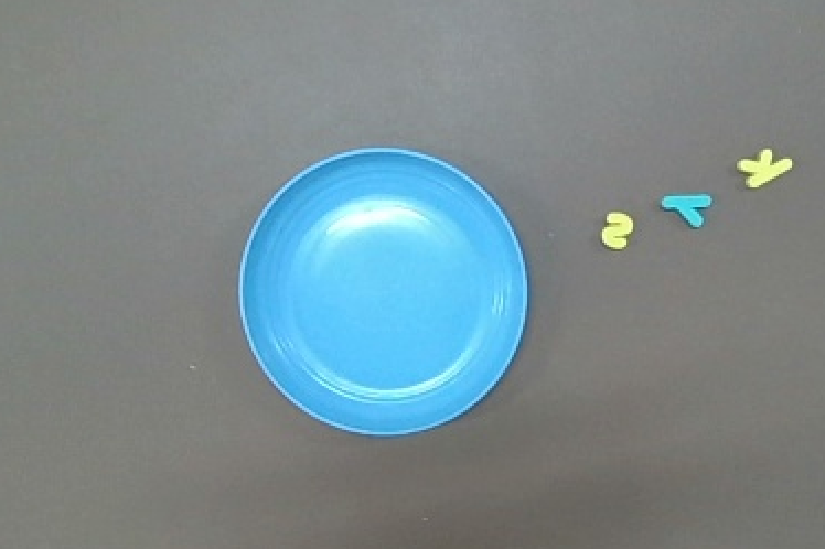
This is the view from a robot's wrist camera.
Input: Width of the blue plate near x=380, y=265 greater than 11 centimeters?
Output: yes
